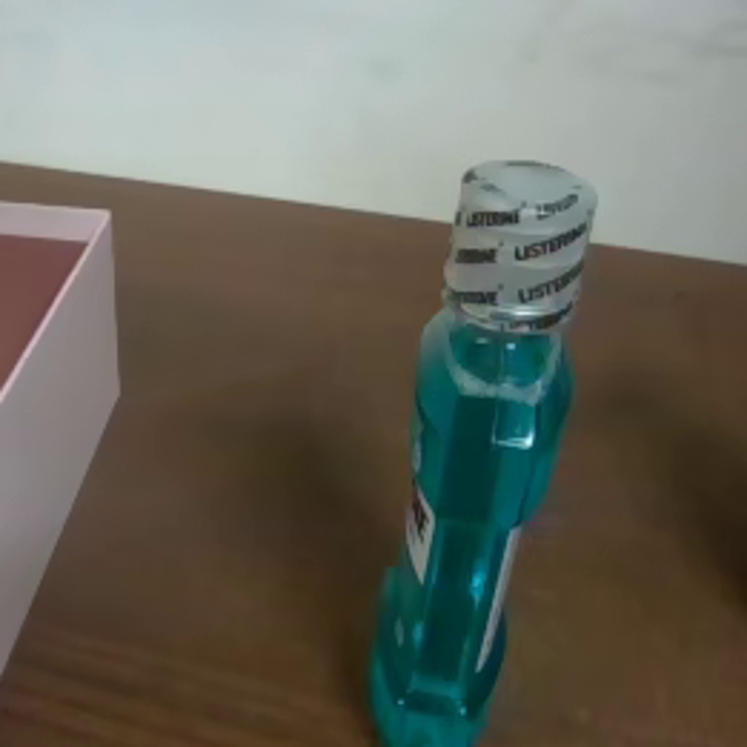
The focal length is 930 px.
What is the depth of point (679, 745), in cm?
28.7
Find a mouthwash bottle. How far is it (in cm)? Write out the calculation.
Position in the image: (493, 390)
Edges: (414, 455), (550, 476)
Apparent span = √((550 - 414)² + (476 - 455)²) = 138 px
Physical span ≈ 3.2 cm
Depth = focal length · physical span / apparent span = 930 · 3.2 / 138 = 21.6 cm
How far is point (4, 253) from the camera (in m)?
0.38
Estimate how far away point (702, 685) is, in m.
0.31
